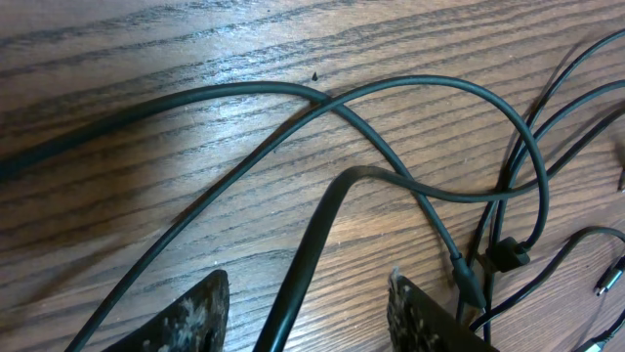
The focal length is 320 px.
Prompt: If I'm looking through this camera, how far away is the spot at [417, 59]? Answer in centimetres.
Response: 14.2

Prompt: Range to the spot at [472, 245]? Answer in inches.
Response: 7.4

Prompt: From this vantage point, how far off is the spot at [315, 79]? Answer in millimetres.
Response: 123

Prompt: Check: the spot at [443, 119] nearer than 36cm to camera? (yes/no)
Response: yes

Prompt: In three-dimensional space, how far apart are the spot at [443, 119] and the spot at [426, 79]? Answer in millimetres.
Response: 25

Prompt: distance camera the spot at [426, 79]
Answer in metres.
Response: 0.142

